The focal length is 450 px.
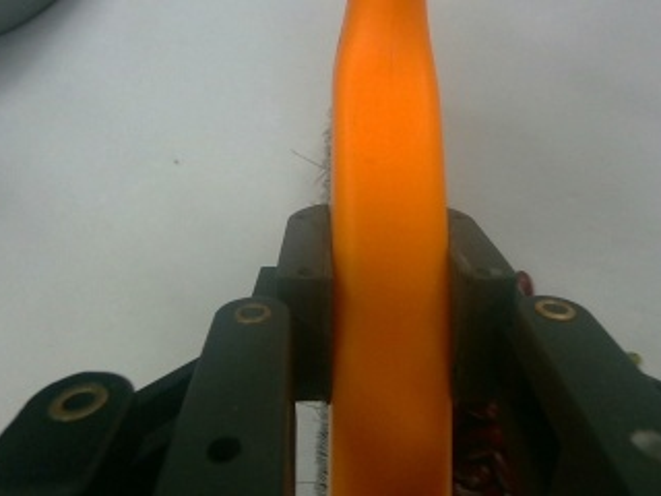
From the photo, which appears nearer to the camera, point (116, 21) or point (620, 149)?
point (620, 149)

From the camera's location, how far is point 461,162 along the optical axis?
145 mm

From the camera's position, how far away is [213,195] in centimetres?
17.5

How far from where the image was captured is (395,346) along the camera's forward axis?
0.259ft

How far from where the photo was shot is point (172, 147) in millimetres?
187

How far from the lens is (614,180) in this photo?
0.424 feet

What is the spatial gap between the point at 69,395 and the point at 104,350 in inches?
5.20

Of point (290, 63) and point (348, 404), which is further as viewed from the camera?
point (290, 63)

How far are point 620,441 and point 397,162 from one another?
1.95 inches

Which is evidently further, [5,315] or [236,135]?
[5,315]

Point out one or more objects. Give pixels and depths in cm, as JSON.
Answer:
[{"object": "orange handle", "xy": [389, 207], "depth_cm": 7.6}]

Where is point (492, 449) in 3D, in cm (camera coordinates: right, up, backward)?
(3.8, -4.7, -10.4)

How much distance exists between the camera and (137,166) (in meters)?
0.191

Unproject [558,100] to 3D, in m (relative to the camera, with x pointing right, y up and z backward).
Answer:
(0.072, 0.047, -0.139)

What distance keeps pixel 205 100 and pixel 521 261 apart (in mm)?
137

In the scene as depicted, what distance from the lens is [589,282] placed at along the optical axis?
127 millimetres

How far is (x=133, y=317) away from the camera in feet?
0.581
